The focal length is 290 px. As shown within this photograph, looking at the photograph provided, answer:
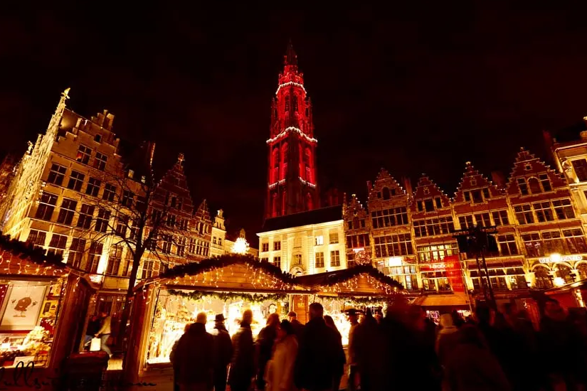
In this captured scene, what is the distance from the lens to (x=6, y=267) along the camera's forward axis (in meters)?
6.99

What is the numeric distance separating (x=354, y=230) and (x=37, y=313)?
25.2 meters

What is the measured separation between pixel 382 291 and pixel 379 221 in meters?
16.3

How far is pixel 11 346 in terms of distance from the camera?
7305mm

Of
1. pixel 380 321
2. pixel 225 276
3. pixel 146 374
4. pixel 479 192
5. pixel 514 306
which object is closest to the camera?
pixel 380 321

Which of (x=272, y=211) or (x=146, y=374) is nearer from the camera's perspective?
(x=146, y=374)

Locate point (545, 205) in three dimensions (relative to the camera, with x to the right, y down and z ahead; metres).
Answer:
(20.54, 0.79, 24.22)

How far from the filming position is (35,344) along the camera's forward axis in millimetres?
7435

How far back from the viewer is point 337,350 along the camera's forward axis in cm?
408

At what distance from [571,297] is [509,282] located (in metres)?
3.55

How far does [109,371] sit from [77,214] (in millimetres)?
18411

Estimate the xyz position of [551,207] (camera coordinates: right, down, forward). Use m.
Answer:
(20.73, 0.95, 23.91)

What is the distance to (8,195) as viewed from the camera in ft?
102

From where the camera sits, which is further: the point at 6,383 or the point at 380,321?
the point at 6,383

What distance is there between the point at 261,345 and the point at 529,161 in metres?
29.7

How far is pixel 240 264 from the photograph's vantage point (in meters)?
10.0

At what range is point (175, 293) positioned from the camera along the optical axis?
8801mm

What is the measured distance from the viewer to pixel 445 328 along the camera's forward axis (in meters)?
5.26

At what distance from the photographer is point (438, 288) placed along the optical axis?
25.6 m

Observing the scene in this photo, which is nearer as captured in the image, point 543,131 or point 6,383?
point 6,383

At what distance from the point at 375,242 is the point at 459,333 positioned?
26695 mm

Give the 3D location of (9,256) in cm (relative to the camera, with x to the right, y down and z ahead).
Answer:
(-706, 151, 705)

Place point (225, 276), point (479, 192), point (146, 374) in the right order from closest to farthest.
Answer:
point (146, 374) < point (225, 276) < point (479, 192)
